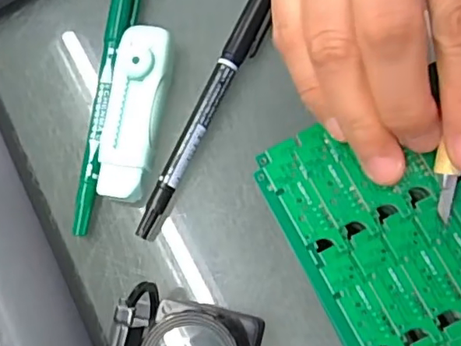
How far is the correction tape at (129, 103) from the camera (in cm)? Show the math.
Edge pixels: (151, 26), (118, 201)
Physical size ≈ 8.4 cm
Apparent size = √((151 − 118)² + (201 − 26)²) = 178 px
Focal length ≈ 550 px
Depth = focal length × physical size / apparent size = 550 × 8.4 / 178 = 26.0 cm
